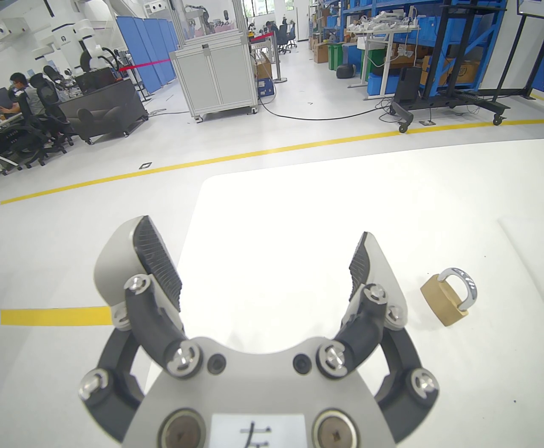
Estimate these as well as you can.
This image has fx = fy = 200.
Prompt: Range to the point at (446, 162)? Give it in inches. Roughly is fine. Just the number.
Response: 15

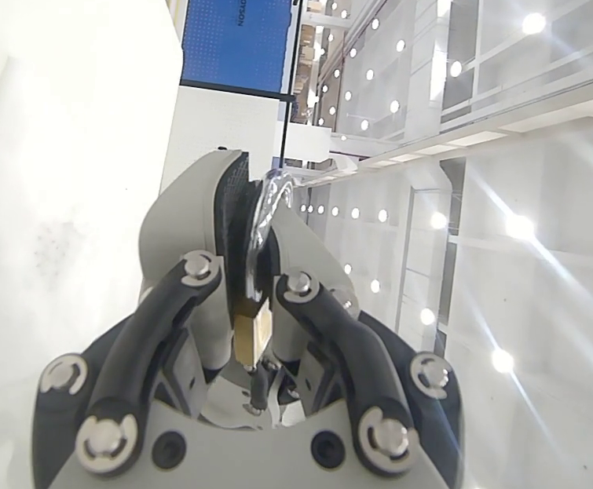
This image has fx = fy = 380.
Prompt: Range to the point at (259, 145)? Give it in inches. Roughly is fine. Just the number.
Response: 118

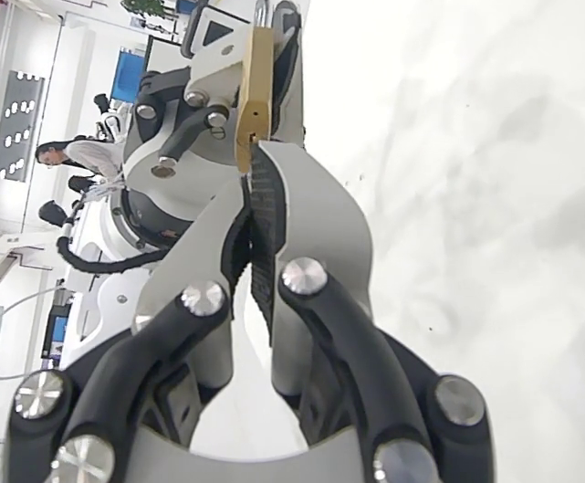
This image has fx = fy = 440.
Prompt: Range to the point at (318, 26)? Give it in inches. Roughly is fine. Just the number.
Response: 19

